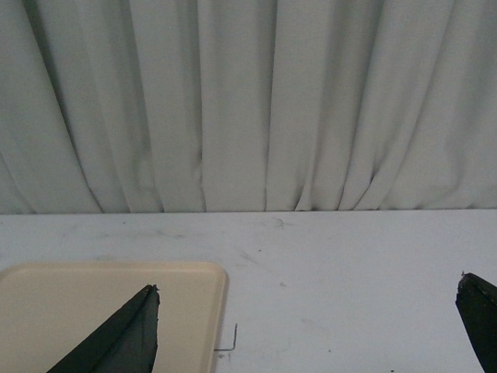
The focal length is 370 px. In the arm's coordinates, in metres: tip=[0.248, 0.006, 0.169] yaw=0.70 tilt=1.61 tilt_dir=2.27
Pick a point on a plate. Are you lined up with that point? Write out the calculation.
Plate: pixel (60, 320)
Spot straight below the gripper: below the picture
Gap right in the picture: about -0.252 m
Gap up in the picture: about 0.236 m
Picture right, in the arm's axes = (cos(yaw), sin(yaw)) = (cos(0.70), sin(0.70)) = (0.765, 0.644)
Picture up, in the arm's axes = (-sin(yaw), cos(yaw)) = (-0.644, 0.765)
Move = gap right * picture right + gap up * picture up = -0.252 * (0.765, 0.644) + 0.236 * (-0.644, 0.765) = (-0.345, 0.018) m
Target = tip + move = (0.248, 0.006) + (-0.345, 0.018) = (-0.097, 0.024) m
Distance to move = sqrt((-0.345)^2 + 0.018^2) = 0.345 m
Lined up (within 0.02 m)? 0.345 >= 0.02, so no
